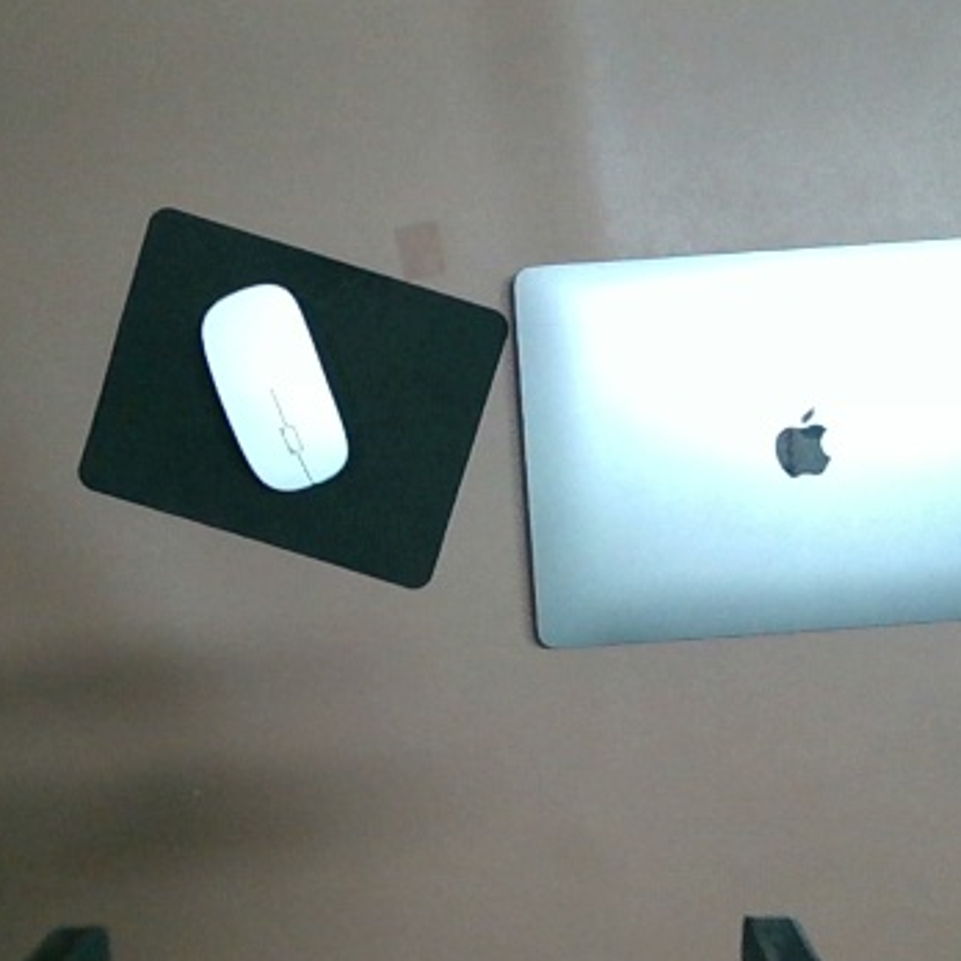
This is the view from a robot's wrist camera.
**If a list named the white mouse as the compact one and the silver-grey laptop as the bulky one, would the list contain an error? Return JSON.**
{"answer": "no"}

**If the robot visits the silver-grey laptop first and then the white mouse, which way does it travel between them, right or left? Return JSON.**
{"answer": "left"}

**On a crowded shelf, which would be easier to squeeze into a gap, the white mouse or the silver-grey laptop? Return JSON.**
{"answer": "the white mouse"}

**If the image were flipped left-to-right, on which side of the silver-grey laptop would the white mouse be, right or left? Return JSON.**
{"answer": "right"}

